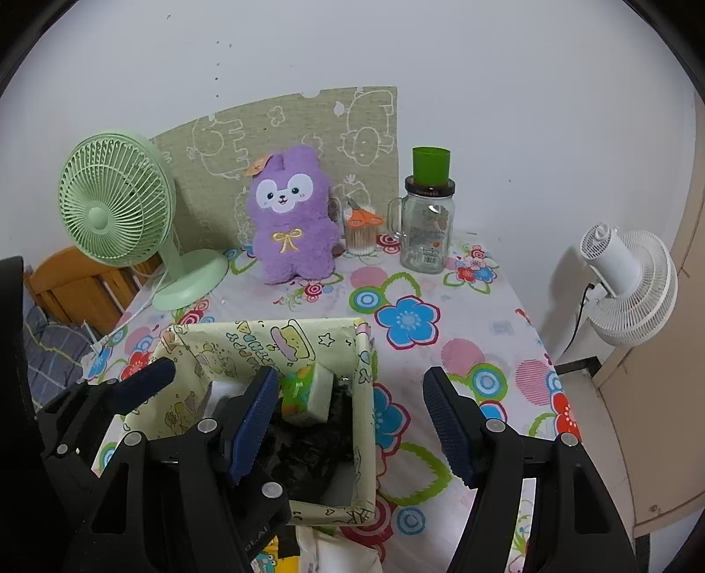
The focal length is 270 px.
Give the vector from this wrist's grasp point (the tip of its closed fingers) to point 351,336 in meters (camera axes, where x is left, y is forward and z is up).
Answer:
(0.000, 0.097, 0.008)

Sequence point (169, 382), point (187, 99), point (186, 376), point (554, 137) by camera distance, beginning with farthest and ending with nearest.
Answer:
point (554, 137)
point (187, 99)
point (186, 376)
point (169, 382)

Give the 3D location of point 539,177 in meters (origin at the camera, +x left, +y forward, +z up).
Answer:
(-0.390, 0.418, 0.257)

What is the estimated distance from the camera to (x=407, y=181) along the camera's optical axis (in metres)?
0.35

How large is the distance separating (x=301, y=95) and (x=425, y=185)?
0.26 meters

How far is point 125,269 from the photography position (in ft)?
1.78

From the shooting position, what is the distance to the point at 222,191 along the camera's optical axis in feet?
1.50

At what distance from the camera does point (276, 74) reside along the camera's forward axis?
0.32m

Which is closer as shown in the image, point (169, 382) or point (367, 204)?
point (169, 382)

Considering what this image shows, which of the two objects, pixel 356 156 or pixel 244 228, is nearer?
pixel 356 156

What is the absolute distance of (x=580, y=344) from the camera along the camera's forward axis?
2.728 ft

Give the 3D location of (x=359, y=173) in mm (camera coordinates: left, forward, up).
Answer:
(-16, 444, 227)

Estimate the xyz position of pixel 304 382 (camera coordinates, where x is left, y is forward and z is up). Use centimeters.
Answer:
(3.9, 22.0, -6.8)

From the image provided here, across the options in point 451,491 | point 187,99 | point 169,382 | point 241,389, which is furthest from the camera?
point 187,99

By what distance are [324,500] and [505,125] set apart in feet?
1.99

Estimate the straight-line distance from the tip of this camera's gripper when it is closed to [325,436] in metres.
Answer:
0.11

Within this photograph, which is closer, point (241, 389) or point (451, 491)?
point (451, 491)

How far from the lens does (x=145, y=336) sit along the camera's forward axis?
1.175 feet

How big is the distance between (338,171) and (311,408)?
39.8cm

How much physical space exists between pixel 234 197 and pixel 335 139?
0.724 ft

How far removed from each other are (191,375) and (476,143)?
55.9 cm

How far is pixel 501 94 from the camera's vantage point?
1.052 ft

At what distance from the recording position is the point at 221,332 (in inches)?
8.89

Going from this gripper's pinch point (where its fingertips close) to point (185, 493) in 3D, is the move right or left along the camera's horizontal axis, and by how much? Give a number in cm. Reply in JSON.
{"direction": "left", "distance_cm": 4.3}

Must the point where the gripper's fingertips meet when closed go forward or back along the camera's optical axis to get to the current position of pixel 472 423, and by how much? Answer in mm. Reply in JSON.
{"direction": "back", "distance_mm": 52}

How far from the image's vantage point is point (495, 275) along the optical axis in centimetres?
40.0

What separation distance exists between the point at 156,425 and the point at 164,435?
14mm
